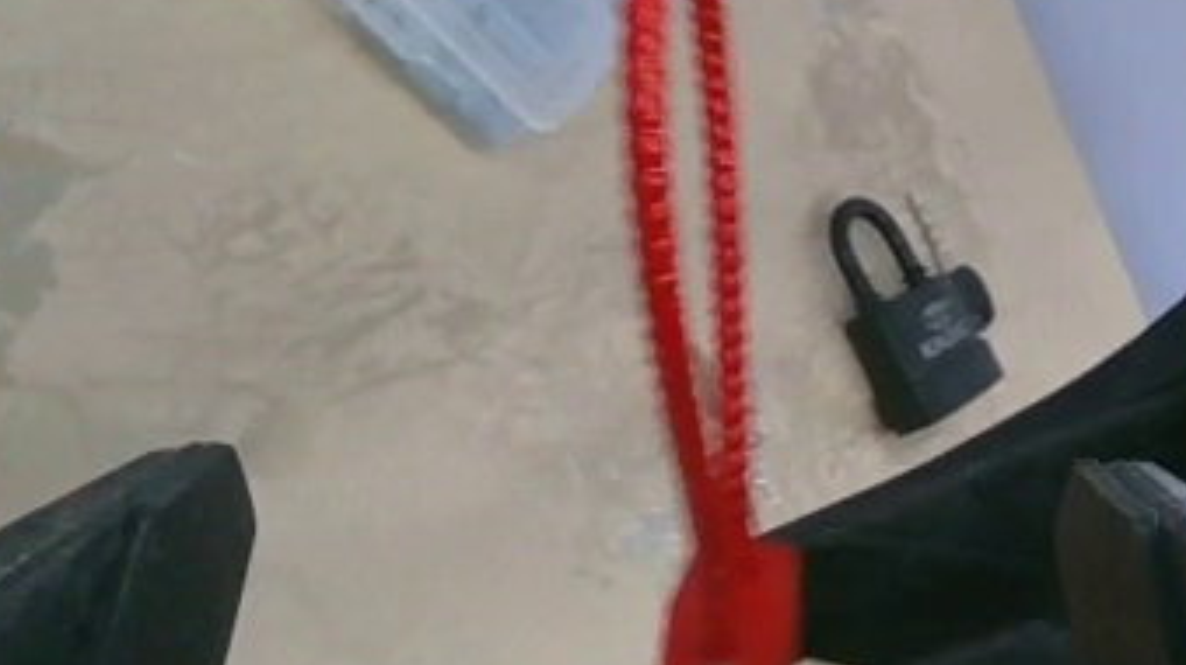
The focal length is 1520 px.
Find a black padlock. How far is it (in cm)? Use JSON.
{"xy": [918, 330], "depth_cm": 56.4}
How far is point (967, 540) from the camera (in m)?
0.233
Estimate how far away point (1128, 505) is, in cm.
12.7
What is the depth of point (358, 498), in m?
0.407
